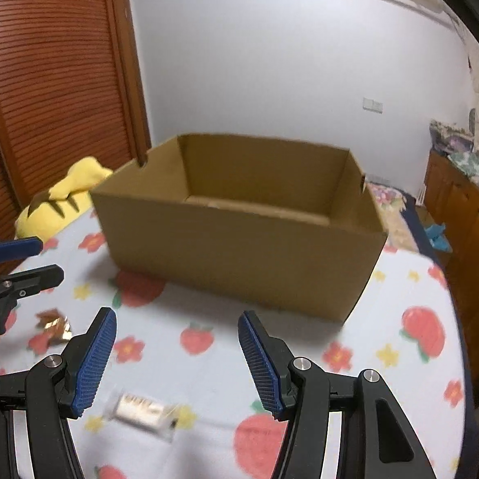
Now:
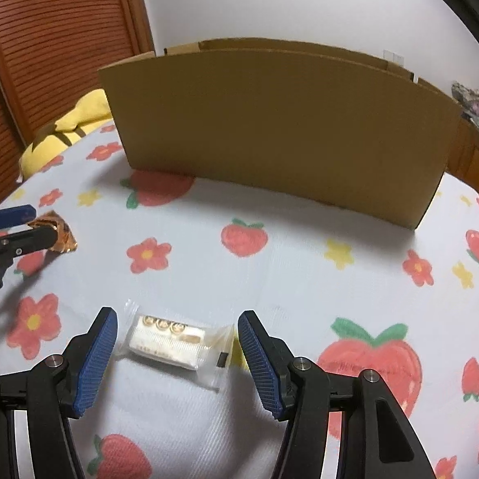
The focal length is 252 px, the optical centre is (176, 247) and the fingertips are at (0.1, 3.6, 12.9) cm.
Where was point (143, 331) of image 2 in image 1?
[124, 404]
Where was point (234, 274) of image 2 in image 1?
[186, 368]
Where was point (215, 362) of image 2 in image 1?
[169, 425]
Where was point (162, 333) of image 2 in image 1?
[137, 406]
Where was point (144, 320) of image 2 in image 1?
[125, 397]
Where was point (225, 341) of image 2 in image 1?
[175, 412]
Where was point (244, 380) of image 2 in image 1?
[188, 437]
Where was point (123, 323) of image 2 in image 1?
[112, 398]
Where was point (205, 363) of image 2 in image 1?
[163, 425]
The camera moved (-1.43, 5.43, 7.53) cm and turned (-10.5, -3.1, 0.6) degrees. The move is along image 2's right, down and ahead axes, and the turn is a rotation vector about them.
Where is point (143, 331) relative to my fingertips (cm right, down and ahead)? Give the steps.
Same point in image 1: (124, 404)
Lens distortion: too large to triangulate
Depth by eye ≈ 12.9 cm
Right of the camera ≈ -1.8 cm
Down from the camera ≈ 4.5 cm
From the fingertips = (right, down, depth) - fingertips = (-1.8, 4.5, 12.9) - (0.1, 3.6, 12.9) = (-1.9, 0.9, 0.0) cm
Between the fingers? yes
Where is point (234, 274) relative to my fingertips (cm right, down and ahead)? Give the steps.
Same point in image 1: (186, 368)
Lens distortion: too large to triangulate
Depth by eye ≈ 16.0 cm
Right of the camera = (x - centre x) * depth / focal length = (234 - 176) * 16.0 / 252 = 3.7 cm
Down from the camera = (y - centre y) * depth / focal length = (274 - 247) * 16.0 / 252 = 1.7 cm
From the fingertips = (right, down, depth) - fingertips = (3.7, 1.7, 16.0) - (0.1, 3.6, 12.9) = (3.6, -1.9, 3.1) cm
Between the fingers? no
